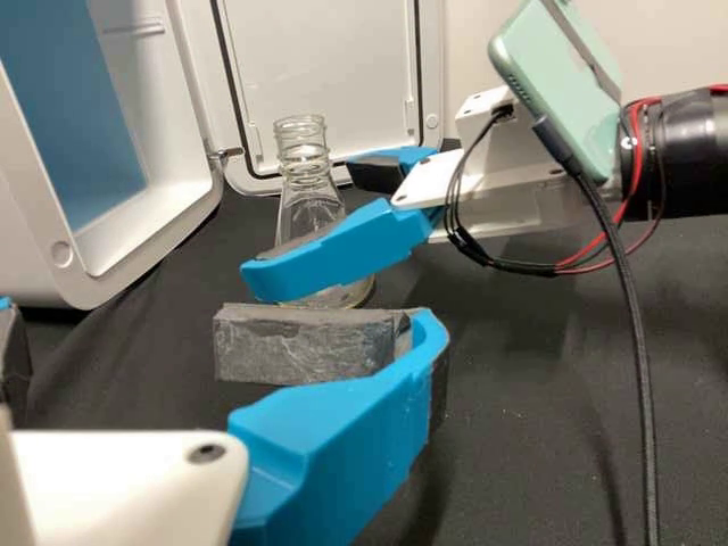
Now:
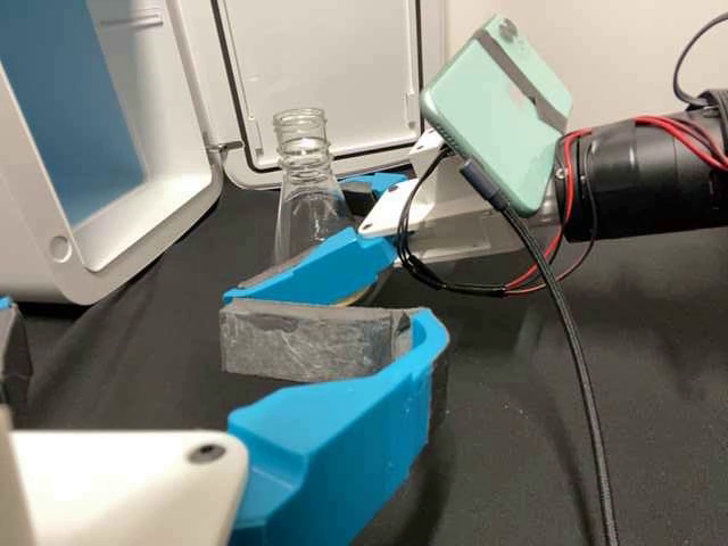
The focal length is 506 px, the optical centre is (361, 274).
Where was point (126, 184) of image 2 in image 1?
[127, 190]
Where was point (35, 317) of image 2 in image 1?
[36, 322]
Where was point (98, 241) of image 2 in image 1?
[99, 247]
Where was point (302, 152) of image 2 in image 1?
[302, 159]
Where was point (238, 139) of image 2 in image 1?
[238, 145]
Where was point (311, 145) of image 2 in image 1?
[311, 151]
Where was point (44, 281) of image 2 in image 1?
[46, 286]
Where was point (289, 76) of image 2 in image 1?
[289, 84]
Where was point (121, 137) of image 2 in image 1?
[122, 143]
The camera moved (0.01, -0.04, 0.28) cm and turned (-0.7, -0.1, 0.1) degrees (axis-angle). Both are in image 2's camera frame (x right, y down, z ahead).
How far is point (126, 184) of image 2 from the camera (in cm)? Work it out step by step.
Match in image 1: (127, 190)
Lens distortion: small
Corrected for the turn = (127, 190) rotated by (0.7, 0.1, -0.1) degrees = (127, 184)
Disparity in x = 127 - 126 = 1 px, too small to triangulate
Depth: about 55.0 cm
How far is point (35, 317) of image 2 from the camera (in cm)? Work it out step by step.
Match in image 1: (36, 322)
Lens distortion: small
Corrected for the turn = (36, 322) rotated by (0.7, 0.1, -0.1) degrees = (38, 316)
Disparity in x = 38 - 35 = 3 px, too small to triangulate
Depth: about 39.6 cm
